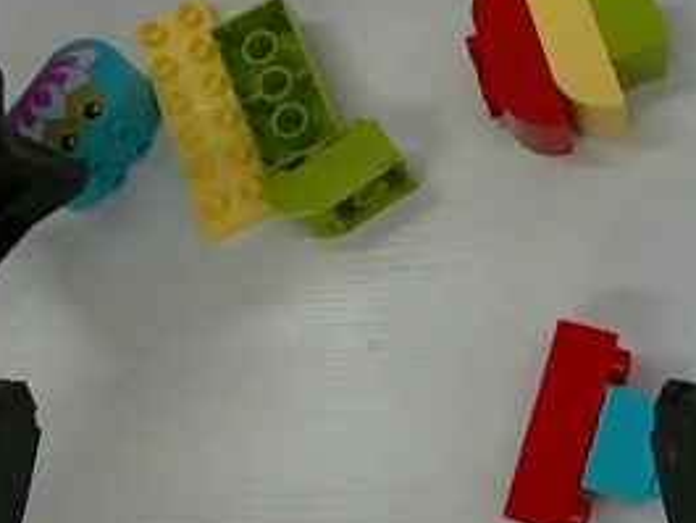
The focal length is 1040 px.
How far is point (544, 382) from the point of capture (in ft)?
1.041

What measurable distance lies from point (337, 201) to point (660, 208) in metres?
0.109

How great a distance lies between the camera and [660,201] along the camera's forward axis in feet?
1.149

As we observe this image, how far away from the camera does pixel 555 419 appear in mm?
314

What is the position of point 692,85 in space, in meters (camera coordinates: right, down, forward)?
(0.118, -0.061, 0.356)

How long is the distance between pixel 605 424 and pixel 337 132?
0.134 meters

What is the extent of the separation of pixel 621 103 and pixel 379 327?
11.1cm

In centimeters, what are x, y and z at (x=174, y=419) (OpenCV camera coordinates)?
(-6.3, 5.8, 37.8)

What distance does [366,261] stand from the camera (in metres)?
0.373

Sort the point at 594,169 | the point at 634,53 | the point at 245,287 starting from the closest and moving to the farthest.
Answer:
the point at 634,53 → the point at 594,169 → the point at 245,287

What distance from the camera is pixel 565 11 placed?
34.1 centimetres

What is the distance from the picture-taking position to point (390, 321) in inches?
14.39

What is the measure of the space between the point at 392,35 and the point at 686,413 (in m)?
0.277

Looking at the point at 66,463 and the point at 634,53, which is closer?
the point at 634,53

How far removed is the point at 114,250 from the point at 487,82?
0.157 meters

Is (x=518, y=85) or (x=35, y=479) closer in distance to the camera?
(x=518, y=85)

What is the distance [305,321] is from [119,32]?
5.81 inches

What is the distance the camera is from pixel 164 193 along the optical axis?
1.313 ft

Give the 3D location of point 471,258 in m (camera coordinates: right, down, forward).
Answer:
(0.043, -0.001, 0.363)

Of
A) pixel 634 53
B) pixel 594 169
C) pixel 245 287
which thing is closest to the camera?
pixel 634 53

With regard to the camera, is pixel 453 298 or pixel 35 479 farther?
pixel 35 479

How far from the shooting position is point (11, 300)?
0.407 meters

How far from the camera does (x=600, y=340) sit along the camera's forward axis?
1.037ft
